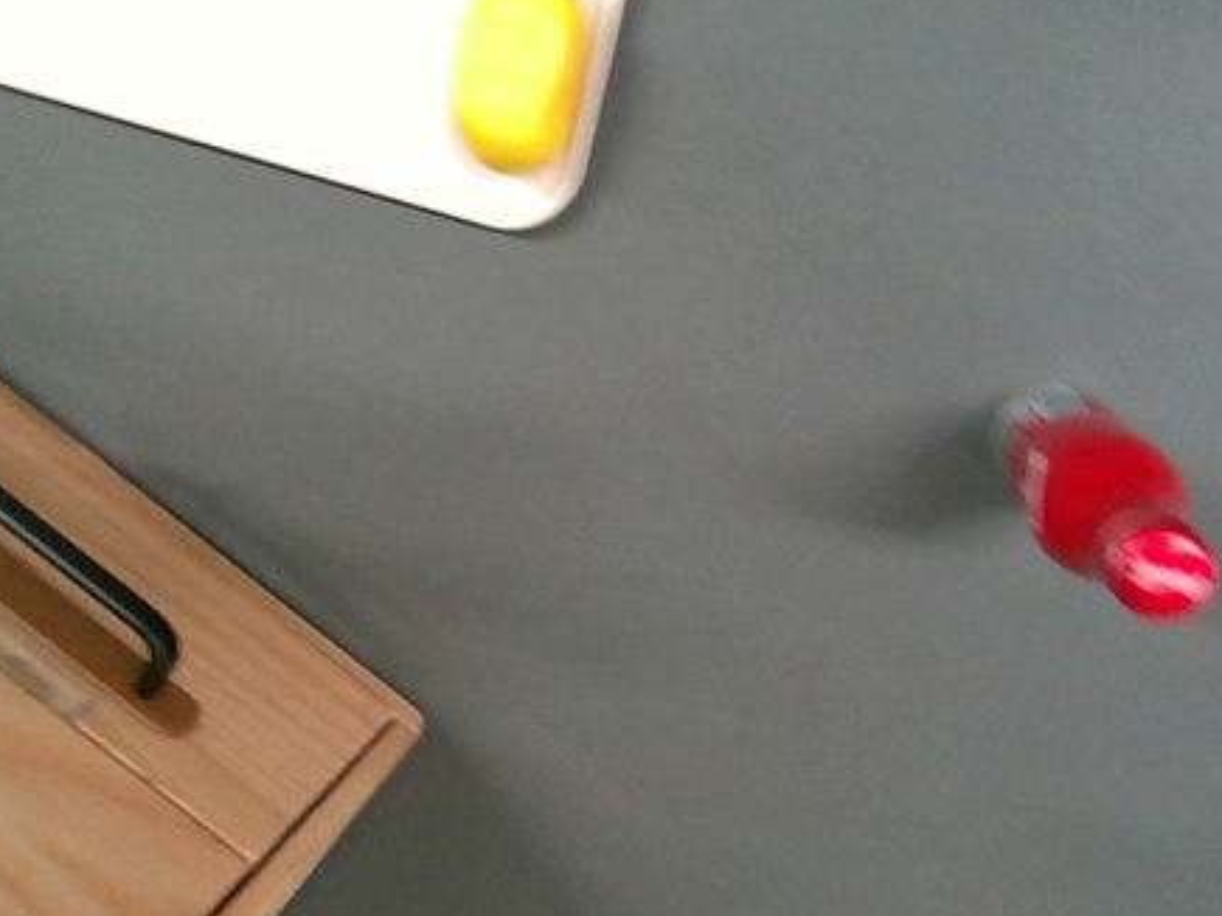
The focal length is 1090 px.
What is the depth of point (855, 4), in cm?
43.9
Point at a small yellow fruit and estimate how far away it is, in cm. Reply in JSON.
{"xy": [526, 37], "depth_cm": 42.4}
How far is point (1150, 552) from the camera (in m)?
0.317
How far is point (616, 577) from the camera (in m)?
0.548
